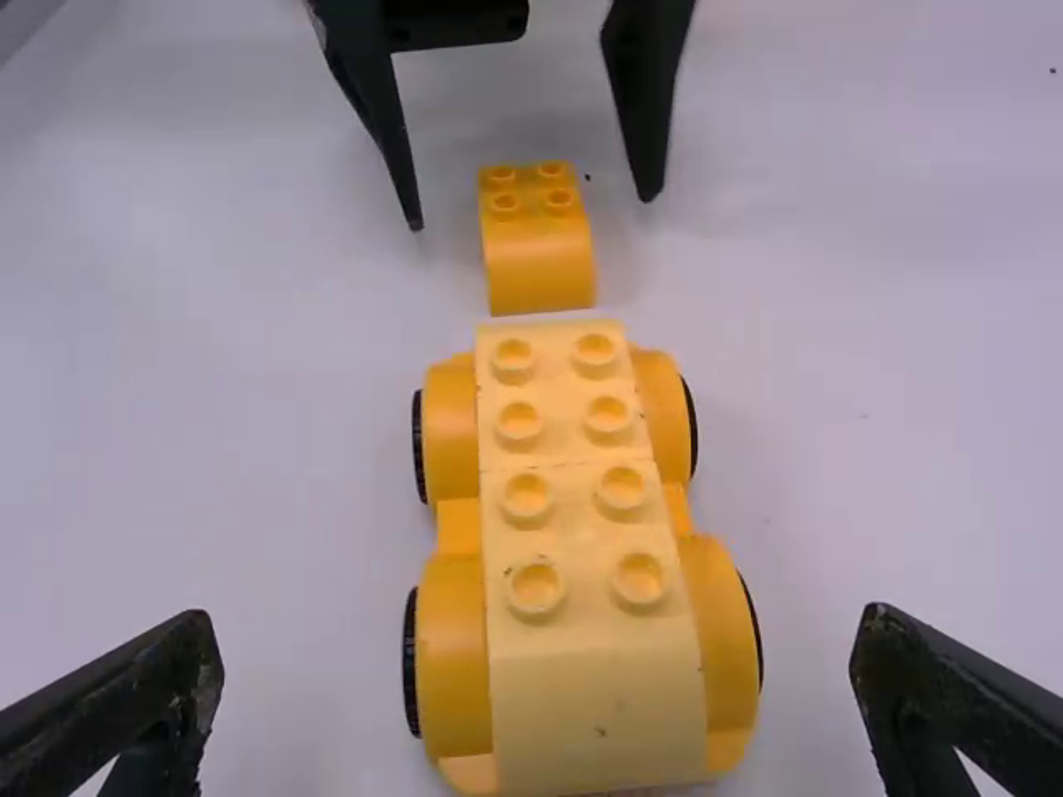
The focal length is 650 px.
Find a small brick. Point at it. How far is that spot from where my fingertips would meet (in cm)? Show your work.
Where the fingertips would meet: at (538, 645), depth ≈ 9.5 cm
Small brick: at (535, 241), depth ≈ 18.8 cm
Ahead = object depth − fingertip depth = 18.8 − 9.5 = 9.3 cm
Right of the fingertips ≈ 0.0 cm
Down from the fingertips ≈ -8.2 cm
Total distance = √(ahead² + right² + down²) = √(9.3² + 0.0² + (-8.2)²) = 12.4 cm
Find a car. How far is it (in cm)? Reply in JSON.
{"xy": [582, 567], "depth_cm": 10.4}
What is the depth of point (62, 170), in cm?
25.3
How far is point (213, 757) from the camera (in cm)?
12.3
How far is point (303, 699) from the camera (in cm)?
12.9
